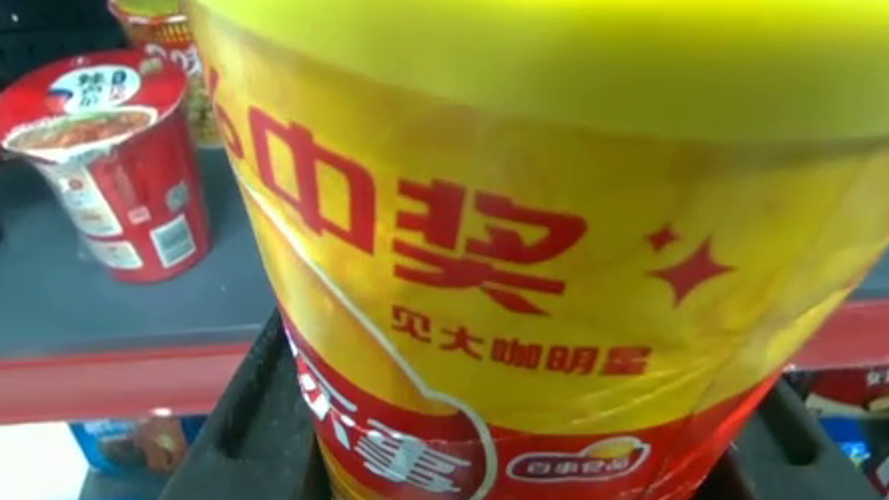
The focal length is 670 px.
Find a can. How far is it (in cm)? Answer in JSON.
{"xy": [87, 117], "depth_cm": 32.6}
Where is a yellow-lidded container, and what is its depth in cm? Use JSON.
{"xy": [595, 137], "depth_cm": 3.9}
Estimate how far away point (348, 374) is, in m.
0.06
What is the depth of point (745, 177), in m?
0.04
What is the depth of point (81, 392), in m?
0.37
